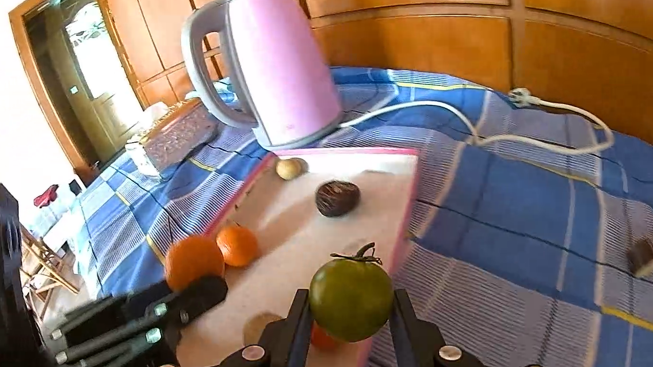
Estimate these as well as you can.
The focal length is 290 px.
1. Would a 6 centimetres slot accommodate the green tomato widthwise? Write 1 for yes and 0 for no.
1
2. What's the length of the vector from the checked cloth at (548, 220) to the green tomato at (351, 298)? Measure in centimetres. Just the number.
22.7
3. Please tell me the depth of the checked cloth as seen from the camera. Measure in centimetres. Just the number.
23.0
